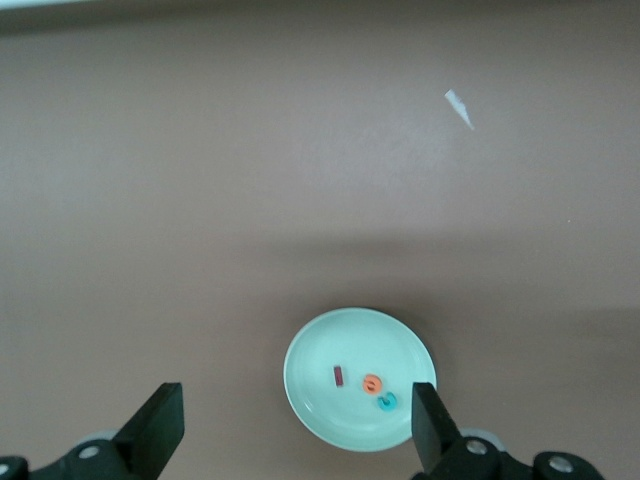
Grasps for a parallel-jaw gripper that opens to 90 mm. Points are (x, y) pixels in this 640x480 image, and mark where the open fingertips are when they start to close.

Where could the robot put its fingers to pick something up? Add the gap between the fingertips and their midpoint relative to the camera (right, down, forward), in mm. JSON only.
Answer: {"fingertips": [[354, 378], [416, 401]], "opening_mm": 88, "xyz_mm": [84, 196, 520]}

